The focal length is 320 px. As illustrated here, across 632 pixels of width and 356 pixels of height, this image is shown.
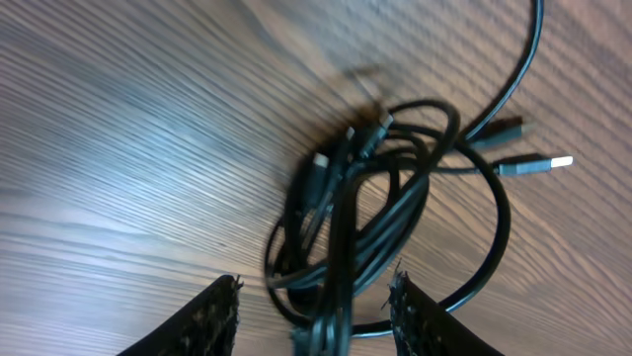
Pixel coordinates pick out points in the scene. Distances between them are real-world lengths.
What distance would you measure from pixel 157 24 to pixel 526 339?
1.668 feet

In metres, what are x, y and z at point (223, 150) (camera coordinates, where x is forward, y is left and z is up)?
(0.192, 0.056, 0.017)

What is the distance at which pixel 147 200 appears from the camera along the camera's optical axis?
0.204m

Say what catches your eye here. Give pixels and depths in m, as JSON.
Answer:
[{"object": "silver-tipped plug", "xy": [537, 162], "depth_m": 0.235}]

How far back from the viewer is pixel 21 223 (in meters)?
0.199

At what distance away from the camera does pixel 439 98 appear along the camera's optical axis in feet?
0.639

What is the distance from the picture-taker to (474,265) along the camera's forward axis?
0.297m

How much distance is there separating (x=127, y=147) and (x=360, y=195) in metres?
0.150

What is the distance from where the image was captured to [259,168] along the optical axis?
0.666 feet

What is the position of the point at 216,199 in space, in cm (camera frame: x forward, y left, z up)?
(21.1, 6.6, -1.3)

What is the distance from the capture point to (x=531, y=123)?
21.6 centimetres

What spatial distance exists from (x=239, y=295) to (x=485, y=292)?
0.246 m

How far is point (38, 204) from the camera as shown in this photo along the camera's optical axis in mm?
194

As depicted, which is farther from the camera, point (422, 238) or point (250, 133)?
point (422, 238)

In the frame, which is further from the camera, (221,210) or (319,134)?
(221,210)

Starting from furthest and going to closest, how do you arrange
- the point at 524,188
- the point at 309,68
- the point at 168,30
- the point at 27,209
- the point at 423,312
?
the point at 524,188, the point at 27,209, the point at 309,68, the point at 168,30, the point at 423,312

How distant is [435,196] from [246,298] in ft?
0.580

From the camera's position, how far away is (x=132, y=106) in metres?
0.170
